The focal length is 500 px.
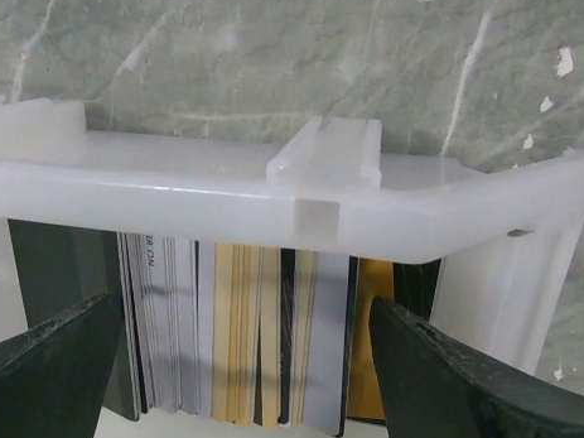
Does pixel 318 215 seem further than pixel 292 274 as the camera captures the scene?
No

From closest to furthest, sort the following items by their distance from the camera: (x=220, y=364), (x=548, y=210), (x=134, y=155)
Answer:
(x=548, y=210) → (x=134, y=155) → (x=220, y=364)

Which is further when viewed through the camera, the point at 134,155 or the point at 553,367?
the point at 553,367

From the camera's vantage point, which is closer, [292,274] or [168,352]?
[292,274]

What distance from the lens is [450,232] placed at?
79 millimetres

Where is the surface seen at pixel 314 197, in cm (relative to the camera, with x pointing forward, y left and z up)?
(7.5, -0.3, 0.3)

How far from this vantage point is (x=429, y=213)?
76 millimetres

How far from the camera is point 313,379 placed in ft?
0.49

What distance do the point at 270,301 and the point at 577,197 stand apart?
0.08 meters

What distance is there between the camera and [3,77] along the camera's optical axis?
16.3 centimetres

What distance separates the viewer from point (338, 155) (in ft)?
0.30

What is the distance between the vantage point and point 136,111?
0.16m

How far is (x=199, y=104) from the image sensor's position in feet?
0.51

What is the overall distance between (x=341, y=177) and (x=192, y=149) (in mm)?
77

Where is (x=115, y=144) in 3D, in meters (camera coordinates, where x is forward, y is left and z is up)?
(0.147, 0.053, 0.022)

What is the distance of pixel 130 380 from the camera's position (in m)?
0.16

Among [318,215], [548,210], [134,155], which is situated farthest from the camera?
[134,155]

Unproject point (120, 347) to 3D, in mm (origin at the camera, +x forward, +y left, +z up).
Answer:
(157, 56, -42)

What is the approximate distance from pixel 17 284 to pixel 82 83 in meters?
0.09

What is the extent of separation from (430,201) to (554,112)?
0.274ft

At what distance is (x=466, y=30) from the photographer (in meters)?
0.14

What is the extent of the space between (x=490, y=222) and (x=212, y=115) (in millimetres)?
96

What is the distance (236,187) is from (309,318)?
7.8 cm
